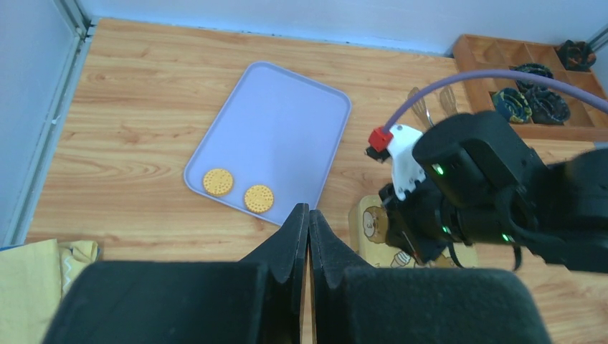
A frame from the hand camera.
**Question:** As the image shows it, is the tray at [271, 140] left or right of the yellow cloth at [41, 265]?
**Answer:** right

**Question:** With the tray at [271, 140] as the fixed target, is the yellow cloth at [41, 265] moved down or up in the image?
**Answer:** up

**Question:** Is the tray at [271, 140] supposed to come closer to the camera or go farther from the camera to get to the yellow cloth at [41, 265]?
**Answer:** closer

